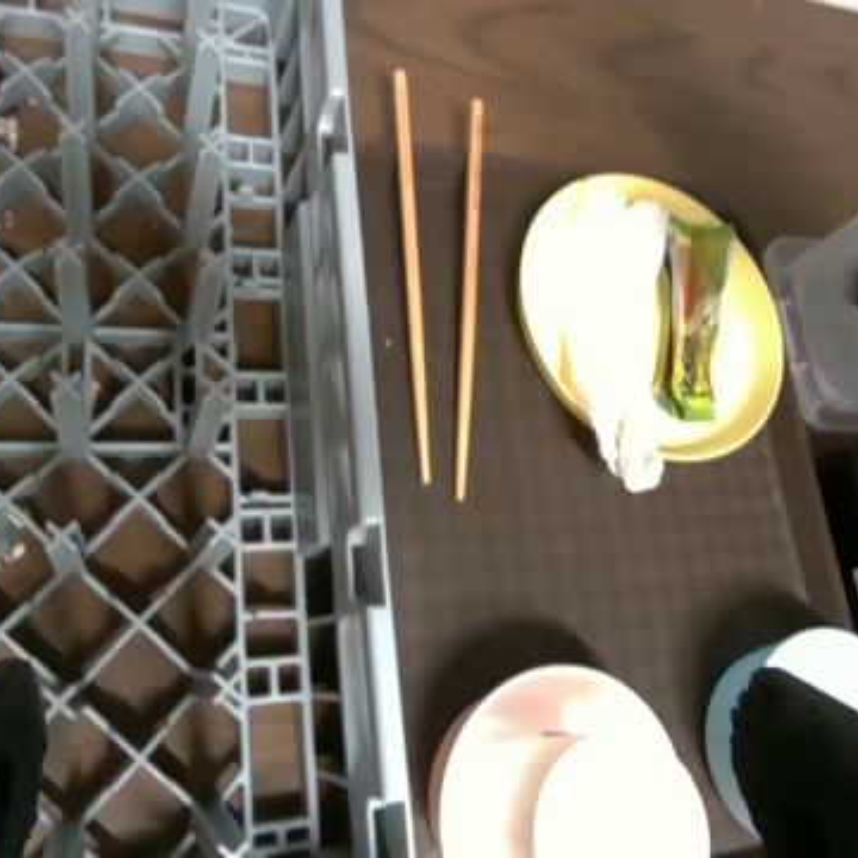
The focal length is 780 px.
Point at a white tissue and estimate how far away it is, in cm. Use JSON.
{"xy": [616, 246], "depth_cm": 47.5}
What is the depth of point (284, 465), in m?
0.373
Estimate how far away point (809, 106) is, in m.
0.602
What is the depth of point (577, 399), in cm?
43.0
